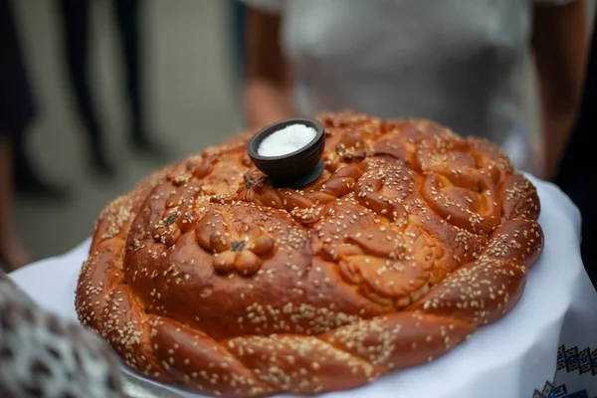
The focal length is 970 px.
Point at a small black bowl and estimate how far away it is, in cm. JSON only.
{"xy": [292, 161], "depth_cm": 81.1}
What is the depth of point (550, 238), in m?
0.883
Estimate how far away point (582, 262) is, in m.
0.849
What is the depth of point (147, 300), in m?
0.823
